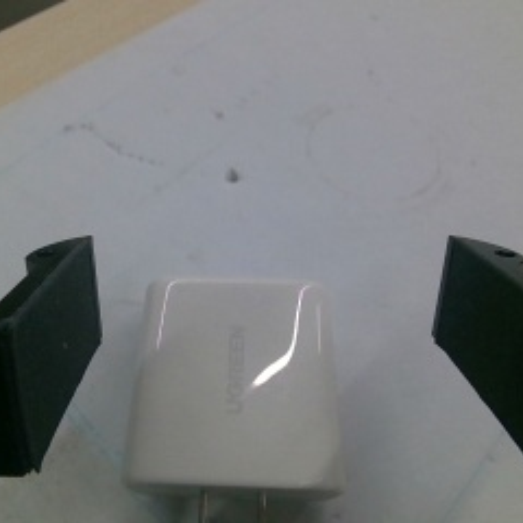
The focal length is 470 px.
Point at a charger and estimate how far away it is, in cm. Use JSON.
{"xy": [234, 410], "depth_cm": 10.5}
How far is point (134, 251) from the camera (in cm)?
15.7
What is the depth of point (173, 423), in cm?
10.3
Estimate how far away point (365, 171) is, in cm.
17.5
